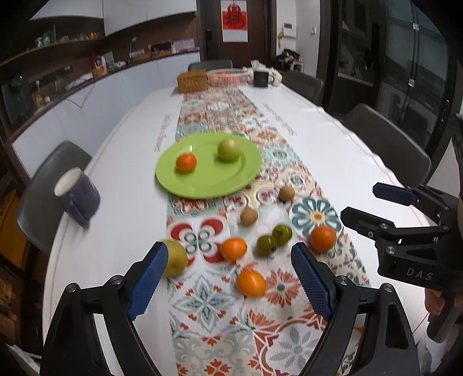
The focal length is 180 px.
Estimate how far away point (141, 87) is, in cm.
153.2
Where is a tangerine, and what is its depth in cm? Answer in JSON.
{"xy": [251, 283], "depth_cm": 18.6}
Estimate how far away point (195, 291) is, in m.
0.206
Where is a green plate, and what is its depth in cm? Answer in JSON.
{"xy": [202, 185], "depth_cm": 32.7}
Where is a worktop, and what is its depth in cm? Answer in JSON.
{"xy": [332, 150], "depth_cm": 41.1}
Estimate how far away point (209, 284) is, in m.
0.212
